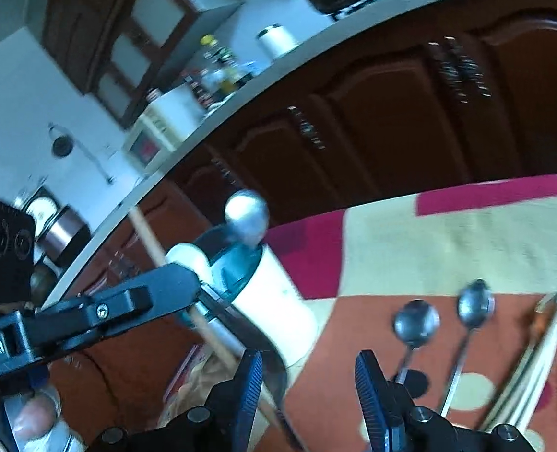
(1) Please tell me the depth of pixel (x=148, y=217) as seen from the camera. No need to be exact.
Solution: 1.22 meters
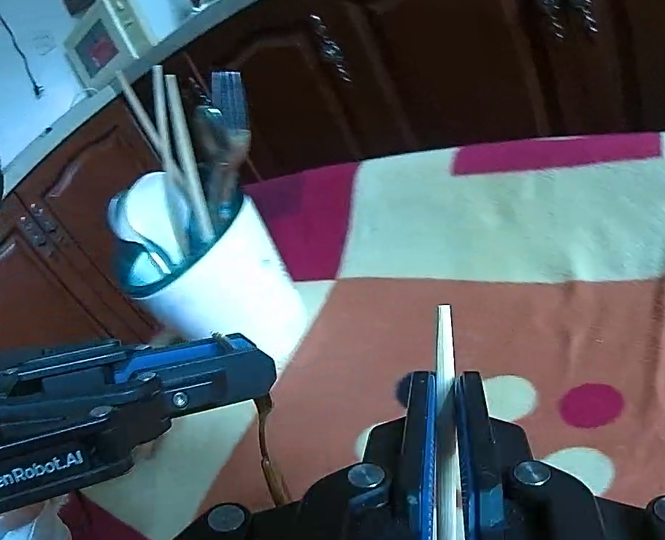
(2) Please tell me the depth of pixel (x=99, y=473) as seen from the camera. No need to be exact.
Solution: 0.10 meters
